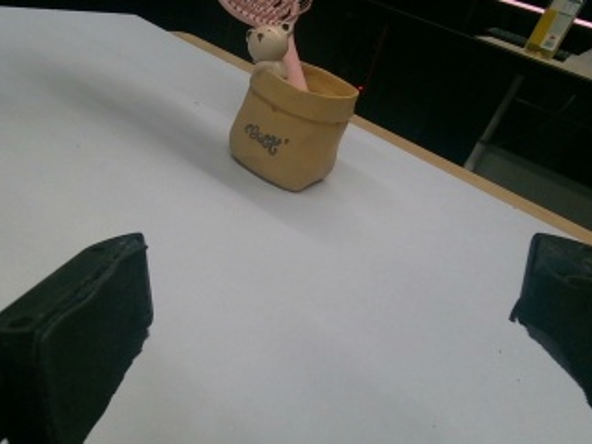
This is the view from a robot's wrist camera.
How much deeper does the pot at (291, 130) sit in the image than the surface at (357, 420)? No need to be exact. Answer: 11cm.
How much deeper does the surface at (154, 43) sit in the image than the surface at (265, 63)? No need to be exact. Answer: 25cm.
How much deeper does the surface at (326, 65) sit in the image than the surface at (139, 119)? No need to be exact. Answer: 140cm.
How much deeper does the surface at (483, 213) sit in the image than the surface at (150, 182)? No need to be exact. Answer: 9cm.
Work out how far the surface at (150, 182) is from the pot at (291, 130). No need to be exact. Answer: 10cm.
